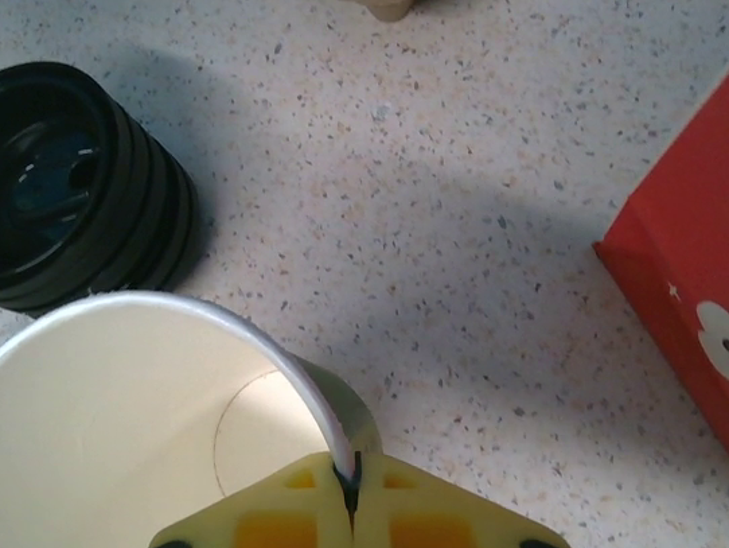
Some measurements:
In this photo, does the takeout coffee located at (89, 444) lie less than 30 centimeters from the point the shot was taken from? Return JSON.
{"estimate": true}
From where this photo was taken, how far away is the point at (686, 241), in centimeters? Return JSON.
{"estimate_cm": 13.6}
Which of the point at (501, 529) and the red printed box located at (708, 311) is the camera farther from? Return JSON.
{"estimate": "red printed box located at (708, 311)"}
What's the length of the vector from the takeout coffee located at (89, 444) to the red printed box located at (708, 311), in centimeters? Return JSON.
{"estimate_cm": 16.3}
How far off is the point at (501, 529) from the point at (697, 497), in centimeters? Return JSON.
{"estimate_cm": 15.9}
